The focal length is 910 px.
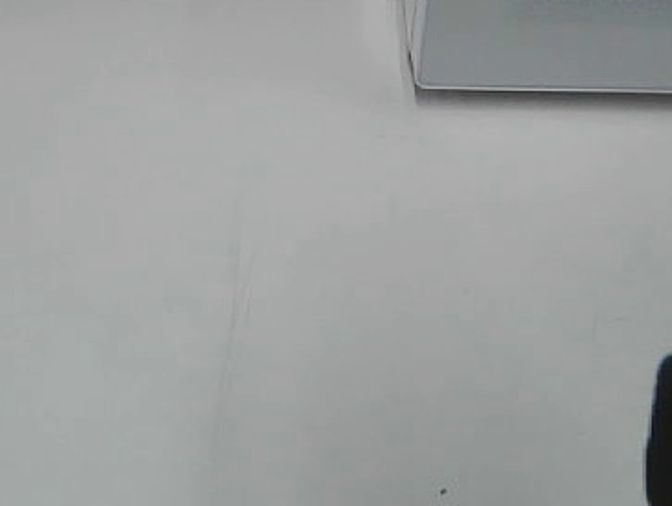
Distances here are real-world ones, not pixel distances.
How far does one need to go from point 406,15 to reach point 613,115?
137mm

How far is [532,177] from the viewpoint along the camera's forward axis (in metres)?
0.512

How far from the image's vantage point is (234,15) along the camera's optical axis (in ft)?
1.976

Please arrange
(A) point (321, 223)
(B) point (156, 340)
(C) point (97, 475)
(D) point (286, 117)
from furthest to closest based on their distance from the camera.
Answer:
(D) point (286, 117)
(A) point (321, 223)
(B) point (156, 340)
(C) point (97, 475)

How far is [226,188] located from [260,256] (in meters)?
0.053

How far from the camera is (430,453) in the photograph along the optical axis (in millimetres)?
403

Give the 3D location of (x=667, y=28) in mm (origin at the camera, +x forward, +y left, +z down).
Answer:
(503, -179, -122)

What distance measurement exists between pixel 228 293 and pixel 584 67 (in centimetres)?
24.1

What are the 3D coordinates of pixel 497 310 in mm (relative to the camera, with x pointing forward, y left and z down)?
(454, -79, 28)

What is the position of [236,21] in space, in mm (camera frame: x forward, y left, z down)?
(598, 66, -154)

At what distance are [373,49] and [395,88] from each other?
0.040 meters

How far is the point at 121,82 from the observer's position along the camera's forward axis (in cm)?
55.6

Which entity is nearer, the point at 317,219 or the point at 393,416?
the point at 393,416

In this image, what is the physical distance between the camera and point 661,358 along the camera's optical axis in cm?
43.8

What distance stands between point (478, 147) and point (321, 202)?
100 mm

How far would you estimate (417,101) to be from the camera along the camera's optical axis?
0.551 m

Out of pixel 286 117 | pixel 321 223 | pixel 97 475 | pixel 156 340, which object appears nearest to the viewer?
pixel 97 475

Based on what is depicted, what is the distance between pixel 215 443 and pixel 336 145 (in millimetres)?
197

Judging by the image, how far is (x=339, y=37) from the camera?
0.589m

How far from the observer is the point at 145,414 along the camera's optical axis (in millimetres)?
410

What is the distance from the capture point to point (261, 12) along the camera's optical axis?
604 millimetres

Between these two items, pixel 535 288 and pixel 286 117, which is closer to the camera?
pixel 535 288

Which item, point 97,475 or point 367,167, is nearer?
point 97,475
